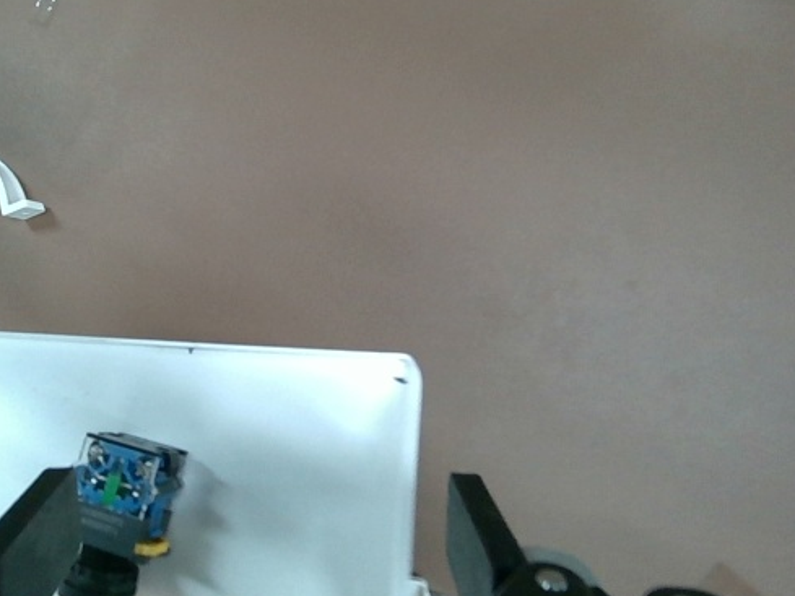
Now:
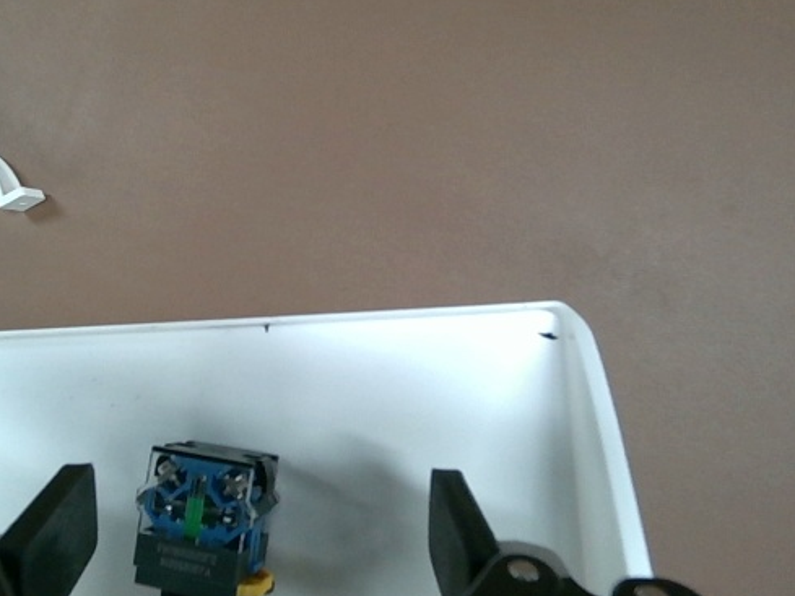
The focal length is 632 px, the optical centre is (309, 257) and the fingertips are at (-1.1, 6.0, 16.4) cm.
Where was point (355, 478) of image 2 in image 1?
[243, 474]
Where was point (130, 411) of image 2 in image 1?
[79, 404]
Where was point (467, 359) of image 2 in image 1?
[336, 391]
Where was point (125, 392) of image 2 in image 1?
[77, 389]
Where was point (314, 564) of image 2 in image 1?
[207, 537]
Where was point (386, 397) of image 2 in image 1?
[272, 413]
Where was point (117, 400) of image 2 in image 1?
[71, 394]
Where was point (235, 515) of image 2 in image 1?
[141, 491]
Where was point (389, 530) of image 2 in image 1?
[264, 516]
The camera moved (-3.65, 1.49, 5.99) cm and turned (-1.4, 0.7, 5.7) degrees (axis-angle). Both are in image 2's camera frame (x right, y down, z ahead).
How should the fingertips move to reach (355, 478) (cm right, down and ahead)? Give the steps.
Match in image 1: (243, 474)
Lens distortion: small
With the camera's turn undone = (243, 474) rotated by (1.4, -0.7, -5.7) degrees = (257, 463)
Parallax in x = 257 - 355 = -98 px
Pixels from centre = 257 - 309 = -52 px
Depth = (focal length * move right - pixels from centre * move ahead) / parallax = (632 * (-3.65) - (-52) * 5.99) / (-98) = (-2306.8 - (-311.48)) / (-98) = -1995.32 / (-98) = 20.4 cm
Right of the camera = (x - centre x) * depth / focal length = (355 - 309) * 20.4 / 632 = 1.5 cm
Down from the camera = (y - centre y) * depth / focal length = (478 - 257) * 20.4 / 632 = 7.1 cm
Offset = (right, down, depth) - fingertips = (1.5, 7.1, 20.4) - (-1.1, 6.0, 16.4) = (2.6, 1.1, 4.0) cm
Between the fingers? no
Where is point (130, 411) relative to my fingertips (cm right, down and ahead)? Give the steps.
Match in image 1: (79, 404)
Lens distortion: small
With the camera's turn undone = (79, 404) rotated by (1.4, -0.7, -5.7) degrees = (87, 411)
Parallax in x = 87 - 130 = -43 px
Pixels from centre = 87 - 309 = -222 px
Depth = (focal length * move right - pixels from centre * move ahead) / parallax = (632 * (-3.65) - (-222) * 5.99) / (-43) = (-2306.8 - (-1329.78)) / (-43) = -977.02 / (-43) = 22.7 cm
Right of the camera = (x - centre x) * depth / focal length = (130 - 309) * 22.7 / 632 = -6.4 cm
Down from the camera = (y - centre y) * depth / focal length = (411 - 257) * 22.7 / 632 = 5.5 cm
Offset = (right, down, depth) - fingertips = (-6.4, 5.5, 22.7) - (-1.1, 6.0, 16.4) = (-5.3, -0.5, 6.3) cm
Between the fingers? no
